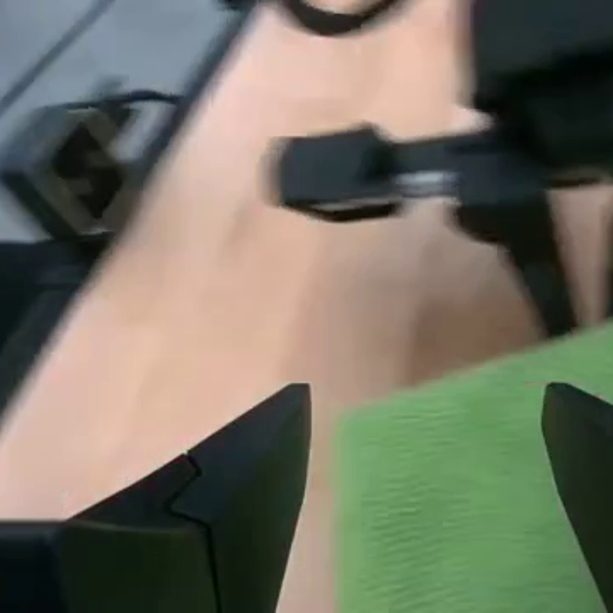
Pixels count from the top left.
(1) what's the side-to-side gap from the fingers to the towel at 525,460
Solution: Roughly 2.3 cm to the right.
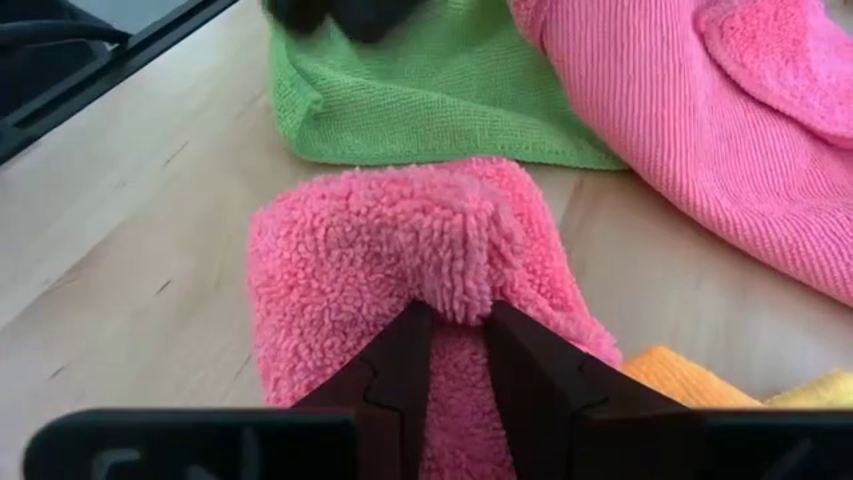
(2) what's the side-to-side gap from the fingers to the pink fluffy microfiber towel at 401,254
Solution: Roughly 1.6 cm to the left.
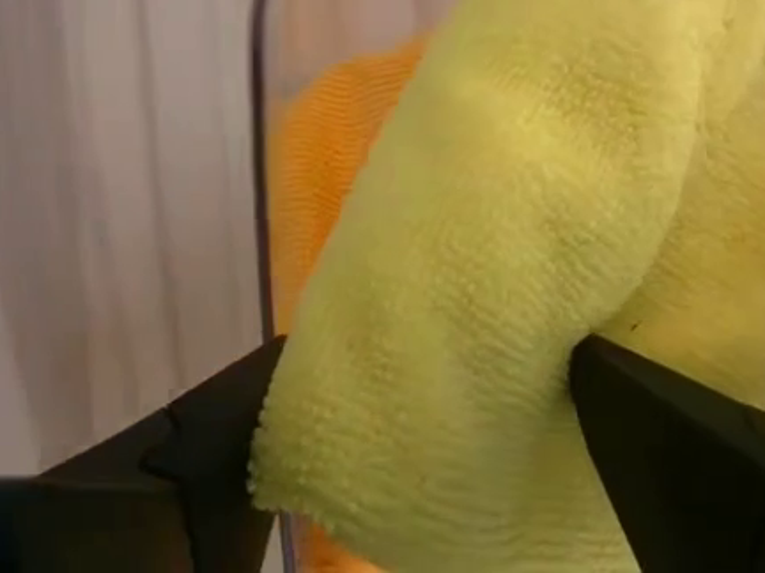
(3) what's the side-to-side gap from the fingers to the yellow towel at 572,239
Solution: Roughly 1.9 cm to the right.
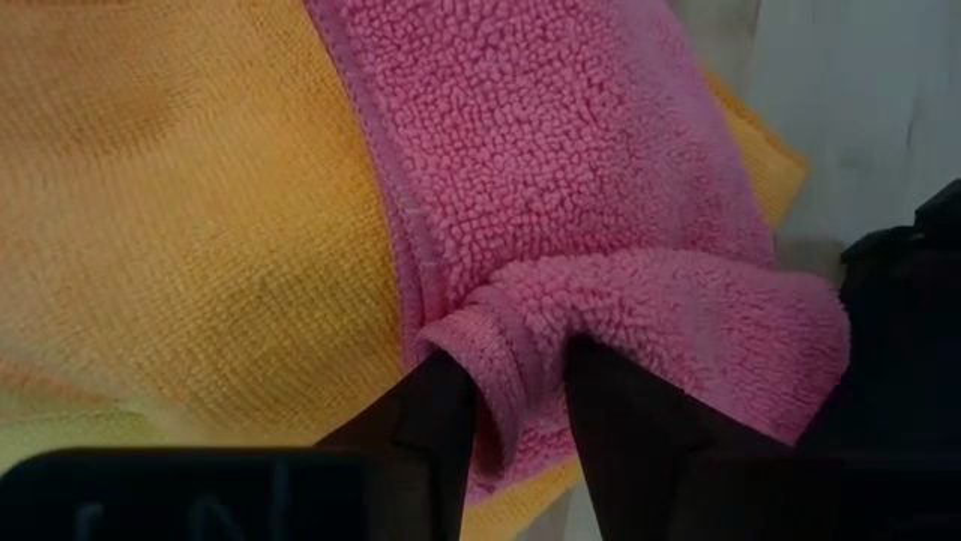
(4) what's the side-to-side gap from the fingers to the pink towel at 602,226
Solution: Roughly 1.8 cm to the right.
